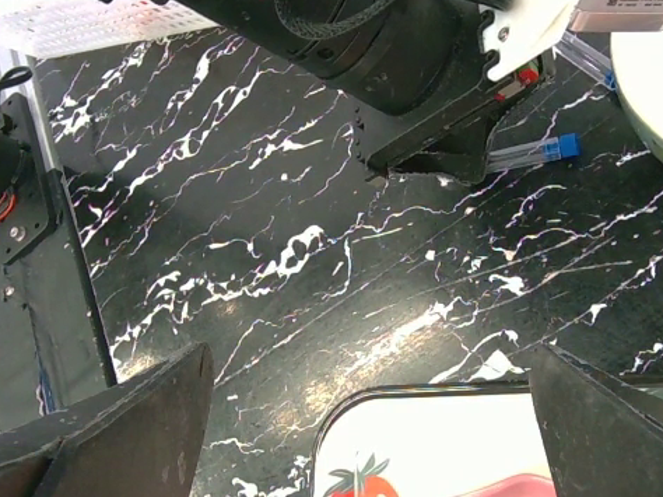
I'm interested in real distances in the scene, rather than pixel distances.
<question>I want to know how far pixel (498, 230) is from pixel (238, 114). Round it.</question>
<answer>10 inches</answer>
<question>Which has the lower depth value, pixel (238, 114) or pixel (333, 27)?</question>
<answer>pixel (333, 27)</answer>
<question>9.4 inches — is pixel (253, 94) closer than that to the camera? (yes/no)</question>
<answer>no</answer>
<question>Estimate the distance between the camera and pixel (477, 424). Round it.</question>
<answer>11 inches</answer>
<question>Range to pixel (660, 126)? Round it.</question>
<answer>9 inches</answer>
<question>For this image, determine the depth of pixel (498, 230). Round it.</question>
<answer>13 inches</answer>
<question>Roughly how far is pixel (253, 94) from pixel (477, 424) in the actual scene? Round it.</question>
<answer>13 inches</answer>
